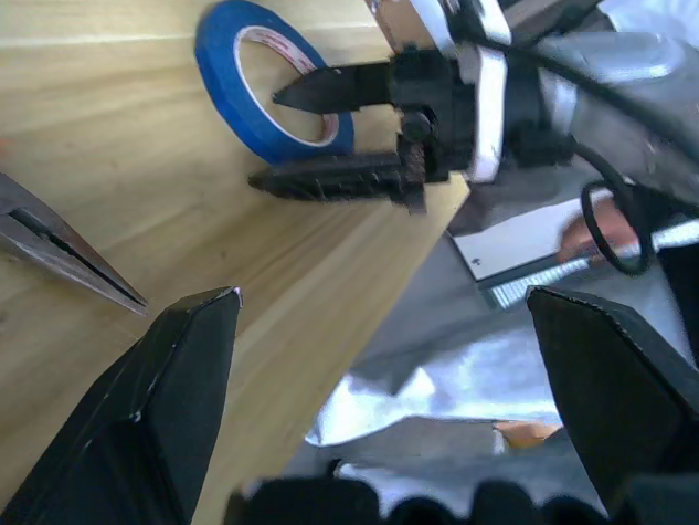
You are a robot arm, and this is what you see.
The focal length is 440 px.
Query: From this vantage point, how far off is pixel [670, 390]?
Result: Pixel [670, 390] sits about 6.2 centimeters away.
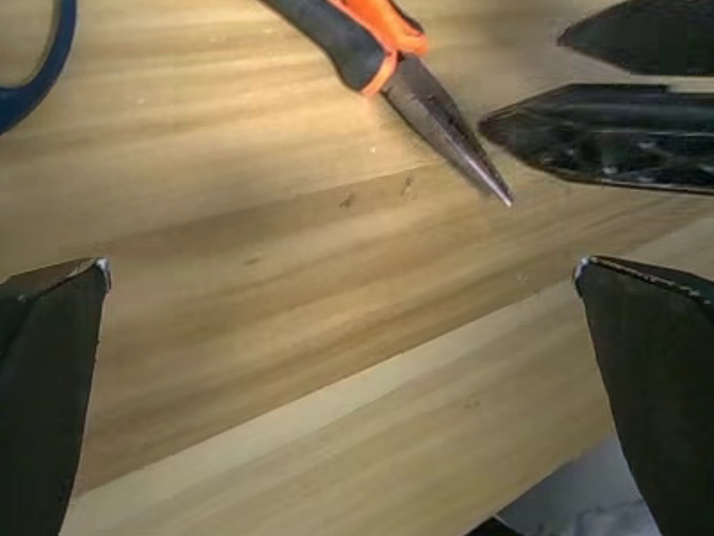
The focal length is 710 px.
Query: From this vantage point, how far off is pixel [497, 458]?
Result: Pixel [497, 458] sits about 23.7 centimeters away.
